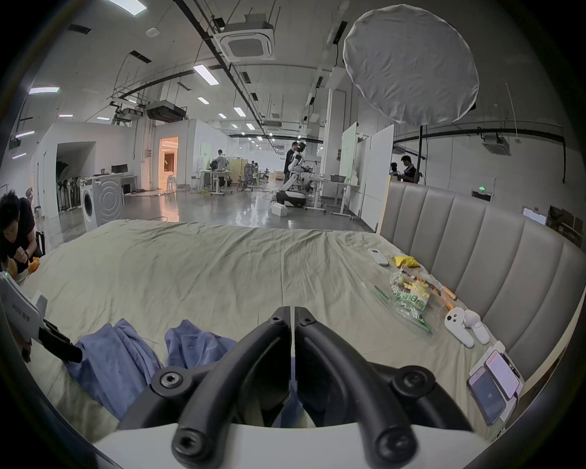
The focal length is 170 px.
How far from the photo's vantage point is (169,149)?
5339mm

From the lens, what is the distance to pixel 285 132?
261.58 inches

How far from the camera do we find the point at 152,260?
1.615ft

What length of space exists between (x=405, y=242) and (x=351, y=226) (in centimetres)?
238.0

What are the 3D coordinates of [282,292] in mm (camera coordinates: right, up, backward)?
(-30, -158, -458)

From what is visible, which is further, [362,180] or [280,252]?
[362,180]

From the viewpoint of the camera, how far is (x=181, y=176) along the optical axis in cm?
572.3

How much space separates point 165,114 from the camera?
4229mm

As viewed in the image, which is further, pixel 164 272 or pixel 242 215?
pixel 242 215

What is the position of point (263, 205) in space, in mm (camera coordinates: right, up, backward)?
(-688, 673, -3983)

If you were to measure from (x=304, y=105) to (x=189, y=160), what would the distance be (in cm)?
522.9

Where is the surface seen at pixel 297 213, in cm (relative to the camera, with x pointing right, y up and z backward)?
(9.2, 44.5, -357.8)

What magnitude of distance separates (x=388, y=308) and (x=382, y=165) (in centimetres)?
267.6

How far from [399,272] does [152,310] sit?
2.305 ft

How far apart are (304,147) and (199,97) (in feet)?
17.98

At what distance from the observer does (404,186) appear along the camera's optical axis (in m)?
0.78

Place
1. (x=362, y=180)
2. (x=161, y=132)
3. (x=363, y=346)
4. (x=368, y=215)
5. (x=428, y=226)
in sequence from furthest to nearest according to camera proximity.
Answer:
(x=161, y=132) → (x=362, y=180) → (x=368, y=215) → (x=428, y=226) → (x=363, y=346)

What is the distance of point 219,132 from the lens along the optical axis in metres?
6.14

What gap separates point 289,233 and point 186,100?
774.5 cm

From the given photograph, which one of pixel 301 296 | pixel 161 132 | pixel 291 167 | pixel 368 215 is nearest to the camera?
pixel 301 296

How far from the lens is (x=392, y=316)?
0.37 metres

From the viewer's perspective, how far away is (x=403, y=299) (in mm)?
400

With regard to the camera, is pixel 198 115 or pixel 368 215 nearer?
pixel 368 215
